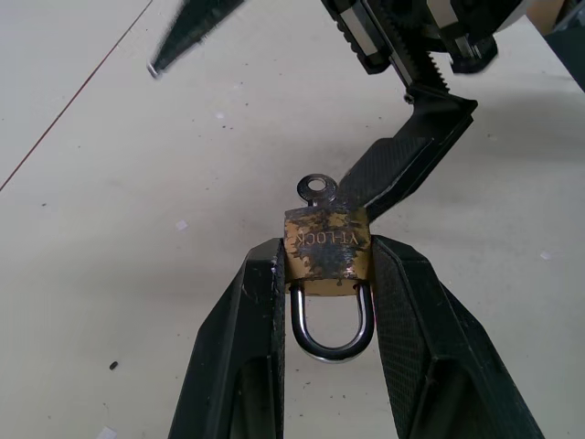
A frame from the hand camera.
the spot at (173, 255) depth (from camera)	171 millimeters
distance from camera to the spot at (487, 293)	168 millimeters
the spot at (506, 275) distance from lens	175 millimeters
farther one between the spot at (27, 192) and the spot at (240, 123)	the spot at (240, 123)
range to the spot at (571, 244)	189 millimeters
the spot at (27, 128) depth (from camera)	216 millimeters
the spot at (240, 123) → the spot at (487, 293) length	172 millimeters
